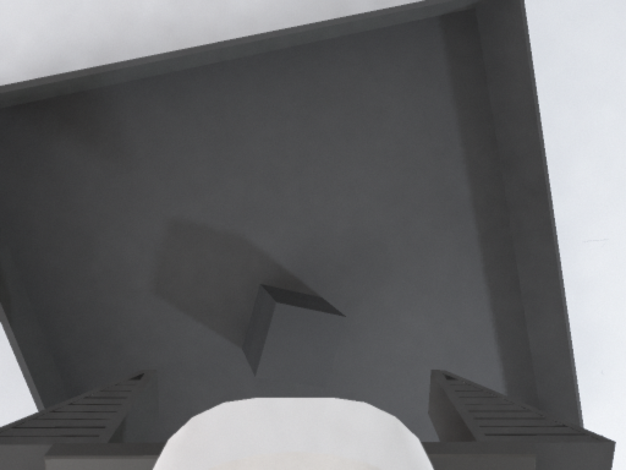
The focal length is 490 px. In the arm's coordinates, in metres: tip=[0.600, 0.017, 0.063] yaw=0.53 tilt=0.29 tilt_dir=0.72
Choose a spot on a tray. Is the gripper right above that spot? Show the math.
Tray: at (292, 196)
Spot straight below the gripper: (271, 353)
Offset right in the image ≈ 0.018 m
Offset up in the image ≈ 0.062 m
Image right, in the arm's axes = (cos(yaw), sin(yaw)) = (cos(0.53), sin(0.53)) = (0.863, 0.506)
Image up, in the arm's axes = (-sin(yaw), cos(yaw)) = (-0.506, 0.863)
Move = offset right × image right + offset up × image up = 0.018 × (0.863, 0.506) + 0.062 × (-0.506, 0.863) = (-0.016, 0.063) m
Goal = tip + move = (0.600, 0.017) + (-0.016, 0.063) = (0.584, 0.080) m
Distance to move = √((-0.016)² + 0.063²) = 0.065 m
Lined up (within 0.02 m)? 0.065 ≥ 0.02, so no
